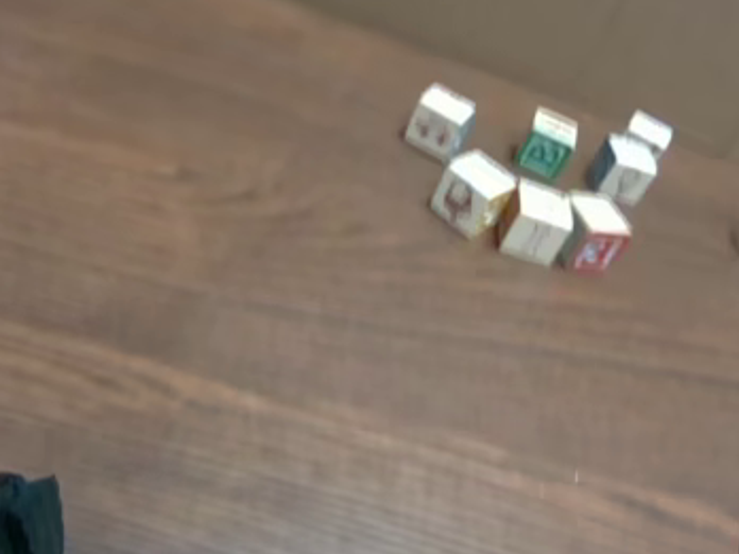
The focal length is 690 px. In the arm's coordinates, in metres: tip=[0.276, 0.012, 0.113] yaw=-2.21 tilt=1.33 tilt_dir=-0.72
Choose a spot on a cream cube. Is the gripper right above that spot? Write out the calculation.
Cream cube: pixel (474, 187)
Spot straight below the gripper: below the picture
Offset right in the picture ~ 0.084 m
Offset up in the picture ~ 0.251 m
Picture right, in the arm's axes = (cos(yaw), sin(yaw)) = (cos(-2.21), sin(-2.21)) = (-0.597, -0.803)
Picture up, in the arm's axes = (-sin(yaw), cos(yaw)) = (0.803, -0.597)
Move = offset right * picture right + offset up * picture up = 0.084 * (-0.597, -0.803) + 0.251 * (0.803, -0.597) = (0.151, -0.217) m
New position = tip + move = (0.276, 0.012) + (0.151, -0.217) = (0.427, -0.205) m
Distance to move = sqrt(0.151**2 + (-0.217)**2) = 0.264 m
Lined up (within 0.02 m)? 0.264 >= 0.02, so no
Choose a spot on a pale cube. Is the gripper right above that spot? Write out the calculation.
Pale cube: pixel (442, 117)
Spot straight below the gripper: below the picture
Offset right in the picture ~ 0.071 m
Offset up in the picture ~ 0.320 m
Picture right, in the arm's axes = (cos(yaw), sin(yaw)) = (cos(-2.21), sin(-2.21)) = (-0.597, -0.803)
Picture up, in the arm's axes = (-sin(yaw), cos(yaw)) = (0.803, -0.597)
Move = offset right * picture right + offset up * picture up = 0.071 * (-0.597, -0.803) + 0.320 * (0.803, -0.597) = (0.215, -0.248) m
New position = tip + move = (0.276, 0.012) + (0.215, -0.248) = (0.491, -0.236) m
Distance to move = sqrt(0.215**2 + (-0.248)**2) = 0.328 m
Lined up (within 0.02 m)? 0.328 >= 0.02, so no
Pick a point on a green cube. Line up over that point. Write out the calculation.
Green cube: pixel (546, 151)
Spot straight below the gripper: below the picture
Offset right in the picture ~ 0.147 m
Offset up in the picture ~ 0.336 m
Picture right, in the arm's axes = (cos(yaw), sin(yaw)) = (cos(-2.21), sin(-2.21)) = (-0.597, -0.803)
Picture up, in the arm's axes = (-sin(yaw), cos(yaw)) = (0.803, -0.597)
Move = offset right * picture right + offset up * picture up = 0.147 * (-0.597, -0.803) + 0.336 * (0.803, -0.597) = (0.182, -0.319) m
New position = tip + move = (0.276, 0.012) + (0.182, -0.319) = (0.458, -0.307) m
Distance to move = sqrt(0.182**2 + (-0.319)**2) = 0.367 m
Lined up already (within 0.02 m)? 0.367 >= 0.02, so no
